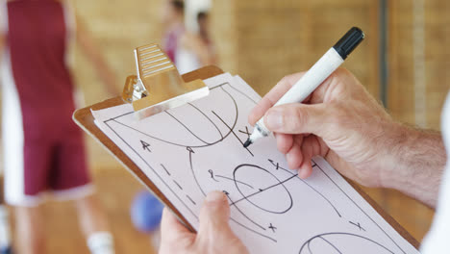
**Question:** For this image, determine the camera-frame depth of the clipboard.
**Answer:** 0.534 m

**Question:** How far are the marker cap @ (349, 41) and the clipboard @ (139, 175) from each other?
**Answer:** 0.204 m

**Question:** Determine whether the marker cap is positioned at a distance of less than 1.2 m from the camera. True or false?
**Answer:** True

